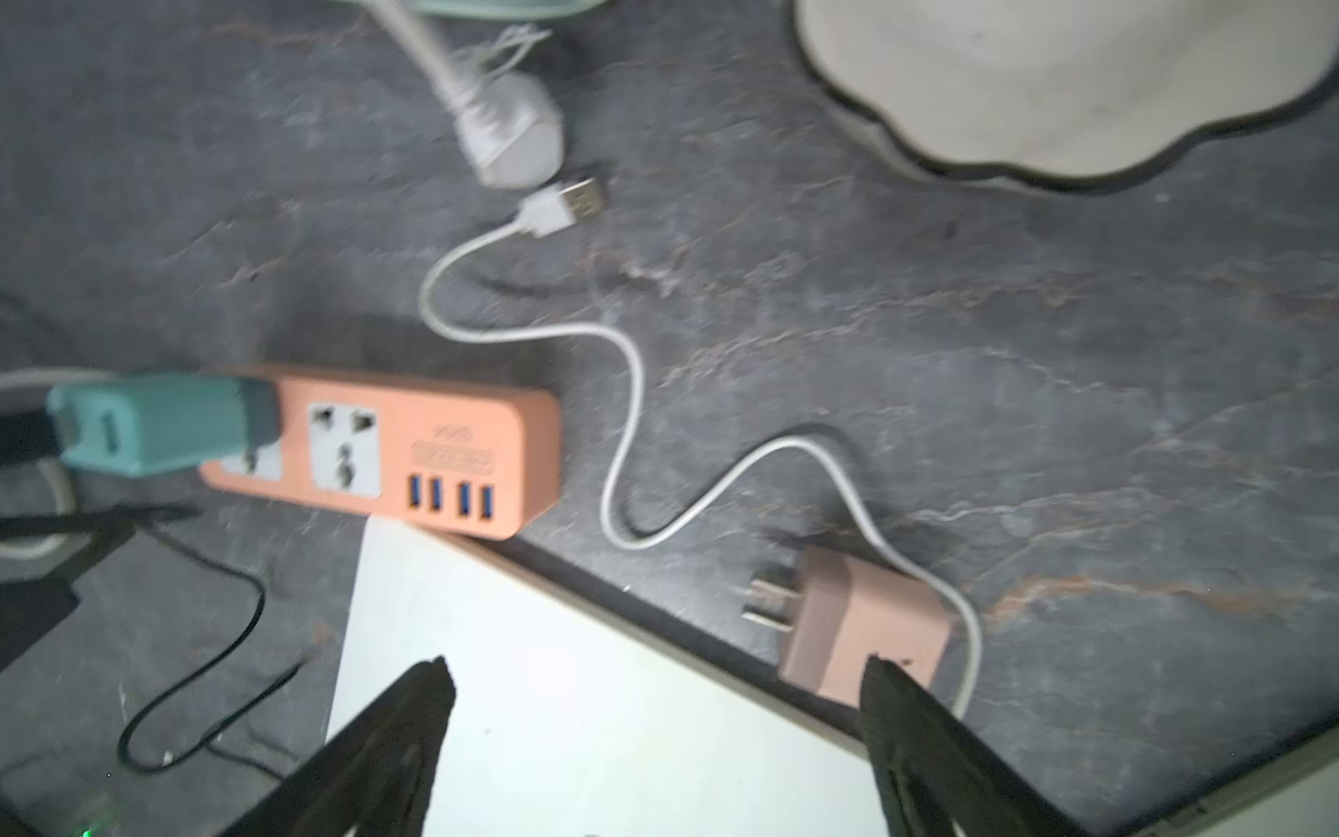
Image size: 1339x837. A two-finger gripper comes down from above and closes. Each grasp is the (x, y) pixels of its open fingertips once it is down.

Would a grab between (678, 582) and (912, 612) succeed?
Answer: No

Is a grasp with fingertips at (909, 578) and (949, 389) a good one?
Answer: No

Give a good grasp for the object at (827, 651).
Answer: [[854, 718], [857, 492]]

